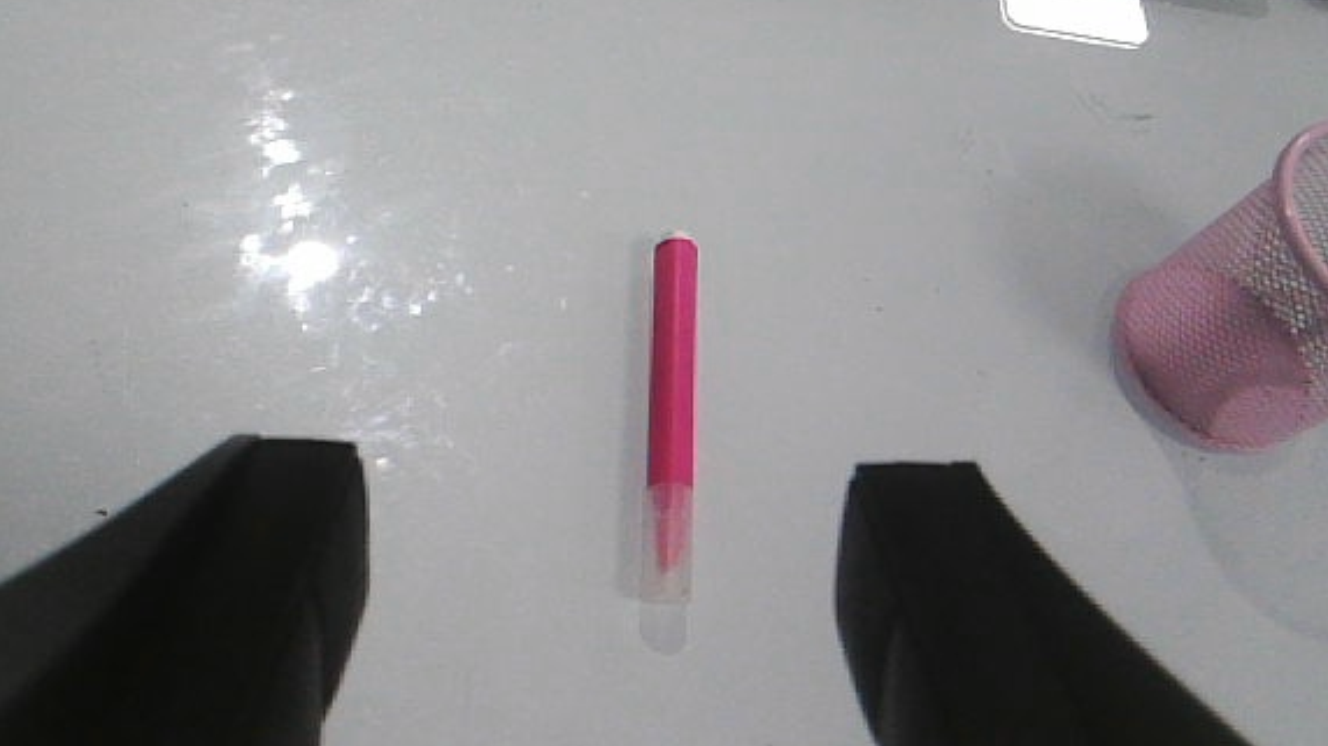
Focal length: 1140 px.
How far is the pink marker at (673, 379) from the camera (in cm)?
39.4
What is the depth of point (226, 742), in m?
0.076
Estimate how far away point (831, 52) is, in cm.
49.3
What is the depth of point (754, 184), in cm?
44.9
